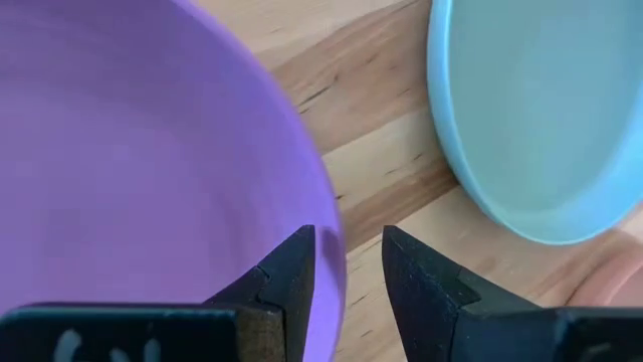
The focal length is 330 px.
lateral delta fingertips to the purple plate at pixel (x=164, y=179)
[A] left by 6.4 cm
[B] right by 6.4 cm
[A] left by 6.4 cm
How far does the arm still need to advance before the fingertips are even with the purple plate at pixel (x=164, y=179)?
0.6 cm
To aim straight at the purple plate at pixel (x=164, y=179), how far up or down in the tool frame should the gripper travel?
up by 2.0 cm
